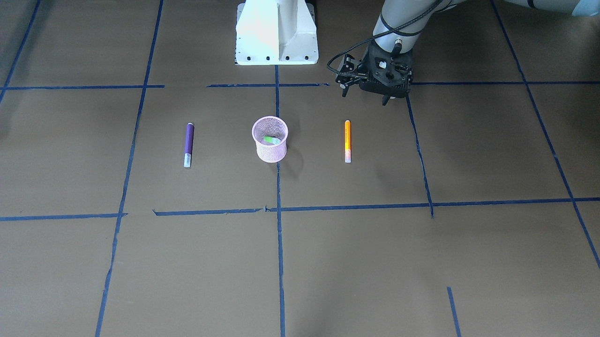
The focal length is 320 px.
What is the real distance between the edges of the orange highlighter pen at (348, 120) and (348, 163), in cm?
13.3
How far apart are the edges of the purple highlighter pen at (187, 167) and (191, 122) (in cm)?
13.5
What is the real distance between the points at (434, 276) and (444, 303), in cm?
6.1
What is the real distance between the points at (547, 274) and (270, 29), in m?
0.999
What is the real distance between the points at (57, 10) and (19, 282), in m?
0.873
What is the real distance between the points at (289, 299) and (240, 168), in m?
0.358
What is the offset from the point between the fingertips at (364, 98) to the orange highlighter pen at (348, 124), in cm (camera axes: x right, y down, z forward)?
-0.5, 2.7, 21.9
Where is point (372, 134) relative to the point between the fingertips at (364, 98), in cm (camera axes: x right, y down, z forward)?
6.5, 5.7, 21.5
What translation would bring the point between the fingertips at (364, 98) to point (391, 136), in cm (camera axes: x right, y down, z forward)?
12.0, 6.2, 21.8
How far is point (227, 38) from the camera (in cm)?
106.6
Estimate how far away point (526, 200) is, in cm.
87.8
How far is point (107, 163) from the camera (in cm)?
86.6
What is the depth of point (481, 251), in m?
0.811
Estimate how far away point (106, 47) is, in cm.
102.3
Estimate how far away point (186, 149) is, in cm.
88.3
